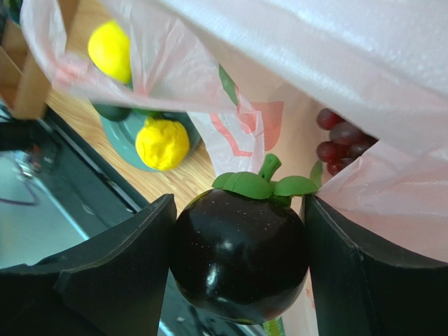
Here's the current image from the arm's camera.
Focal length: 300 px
(1) Distance of the round glossy dark fruit at <237, 255> from the gripper fingertips?
Solution: 3.7 centimeters
